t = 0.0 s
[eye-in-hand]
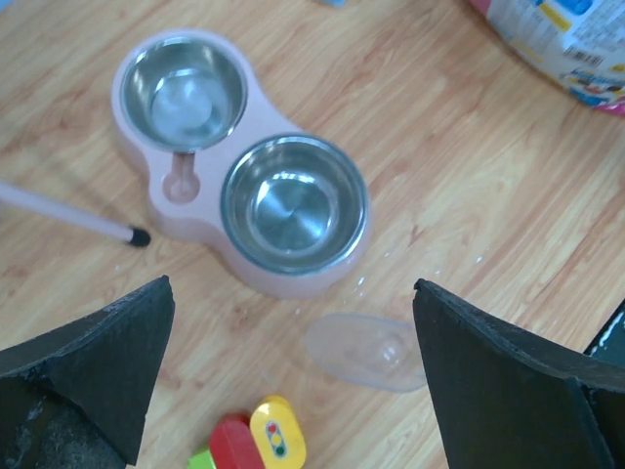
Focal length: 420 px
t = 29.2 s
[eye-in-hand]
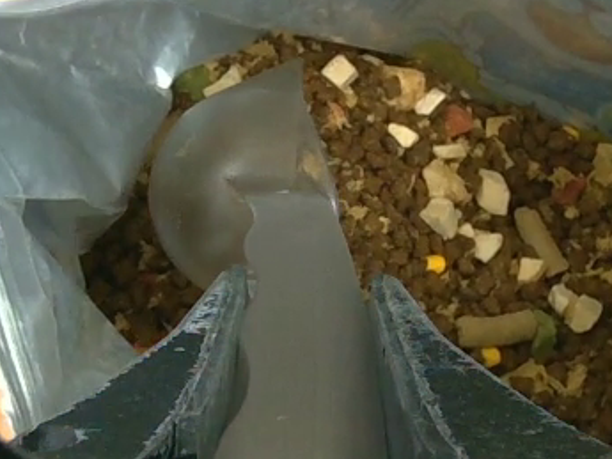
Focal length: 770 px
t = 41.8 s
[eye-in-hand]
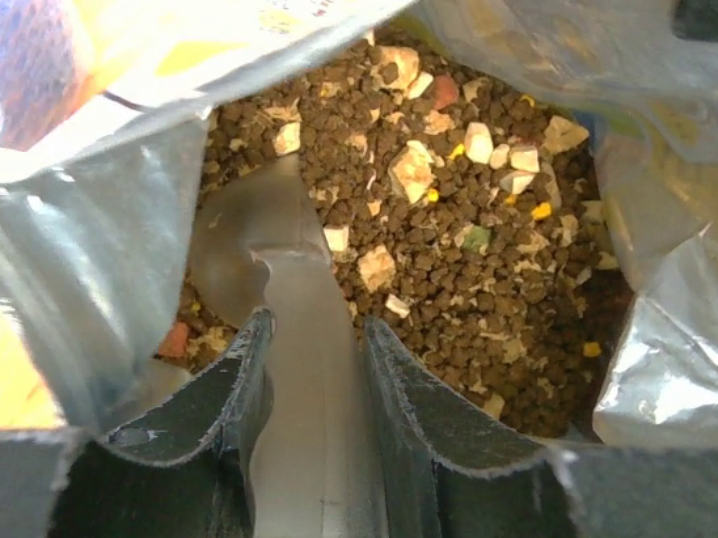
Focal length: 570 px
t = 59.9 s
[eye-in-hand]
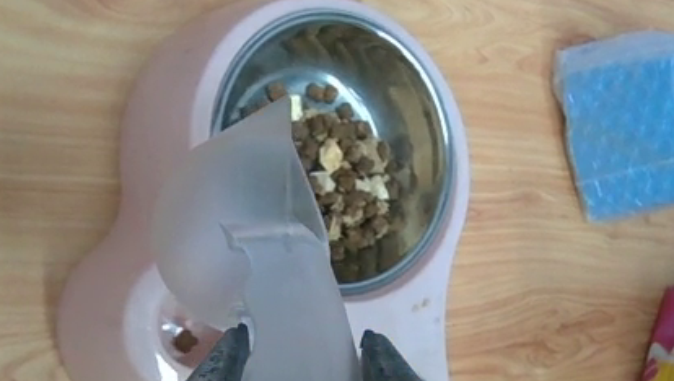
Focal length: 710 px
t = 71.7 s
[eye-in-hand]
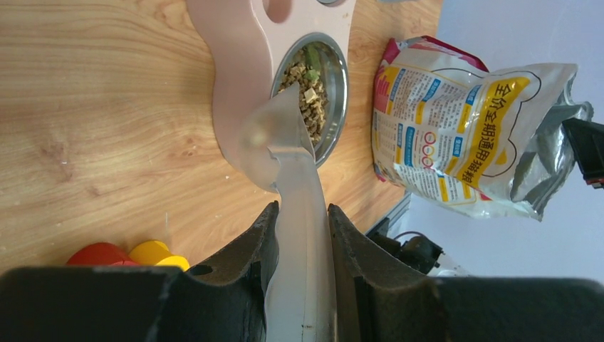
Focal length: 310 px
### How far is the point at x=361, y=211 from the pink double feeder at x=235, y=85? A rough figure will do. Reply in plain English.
The distance is about 45 centimetres.

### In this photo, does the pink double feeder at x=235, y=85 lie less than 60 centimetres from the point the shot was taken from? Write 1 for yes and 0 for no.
1

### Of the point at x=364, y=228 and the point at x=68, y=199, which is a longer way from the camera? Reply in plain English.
The point at x=364, y=228, by depth.

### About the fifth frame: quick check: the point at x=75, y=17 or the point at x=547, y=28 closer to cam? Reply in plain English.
the point at x=75, y=17

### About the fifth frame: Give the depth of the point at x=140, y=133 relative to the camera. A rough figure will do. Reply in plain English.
Roughly 22 centimetres.

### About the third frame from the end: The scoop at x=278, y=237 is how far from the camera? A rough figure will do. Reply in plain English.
Around 18 centimetres.

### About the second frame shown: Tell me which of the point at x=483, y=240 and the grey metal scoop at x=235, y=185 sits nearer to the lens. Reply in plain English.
I'd say the grey metal scoop at x=235, y=185.

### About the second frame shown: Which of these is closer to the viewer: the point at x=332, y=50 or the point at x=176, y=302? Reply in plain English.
The point at x=176, y=302.

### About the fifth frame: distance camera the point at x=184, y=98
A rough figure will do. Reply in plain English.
The depth is 24 centimetres.

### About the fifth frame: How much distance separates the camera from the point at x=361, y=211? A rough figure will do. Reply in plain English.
Looks like 64 centimetres.

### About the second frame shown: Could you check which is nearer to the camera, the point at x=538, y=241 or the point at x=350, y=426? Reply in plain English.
The point at x=350, y=426, I think.

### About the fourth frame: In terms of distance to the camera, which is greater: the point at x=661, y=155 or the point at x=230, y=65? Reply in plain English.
I think the point at x=661, y=155.

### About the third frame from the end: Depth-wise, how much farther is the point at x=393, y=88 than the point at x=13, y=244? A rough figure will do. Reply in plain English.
16 centimetres behind.

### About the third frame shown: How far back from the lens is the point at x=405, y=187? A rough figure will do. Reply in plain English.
The camera is 24 centimetres from the point at x=405, y=187.

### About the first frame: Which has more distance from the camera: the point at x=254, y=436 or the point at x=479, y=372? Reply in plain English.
The point at x=254, y=436 is further.

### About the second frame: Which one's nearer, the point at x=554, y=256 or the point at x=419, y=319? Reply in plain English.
the point at x=419, y=319

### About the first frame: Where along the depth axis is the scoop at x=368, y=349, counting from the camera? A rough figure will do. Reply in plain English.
Maybe 41 centimetres.

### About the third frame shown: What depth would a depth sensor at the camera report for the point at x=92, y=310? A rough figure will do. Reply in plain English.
Its depth is about 9 centimetres.

